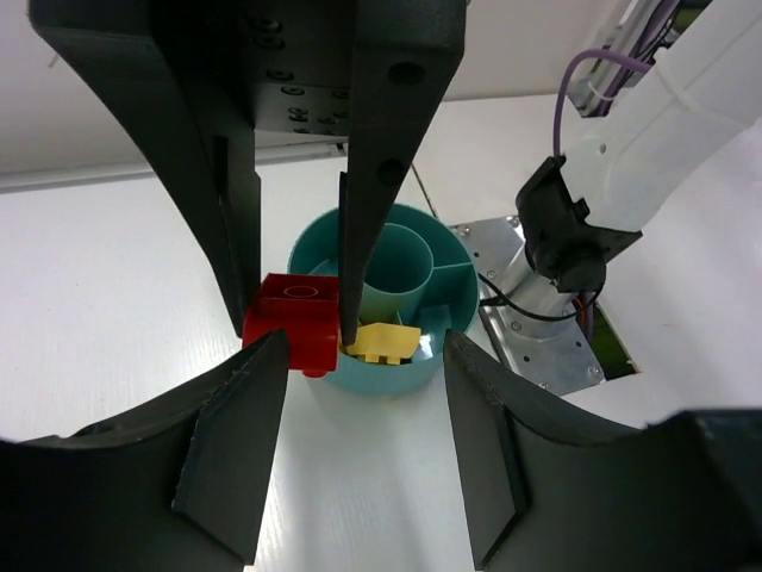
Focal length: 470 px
- If the two objects were slid sideways until they lined up along the camera's line of sight, which would block the other from view, the red lego near <294, 303> or the shorter yellow lego near <387, 344>?
- The red lego
- Does the shorter yellow lego near <387, 344> fall short of being as far from the camera as the red lego near <294, 303>?
- No
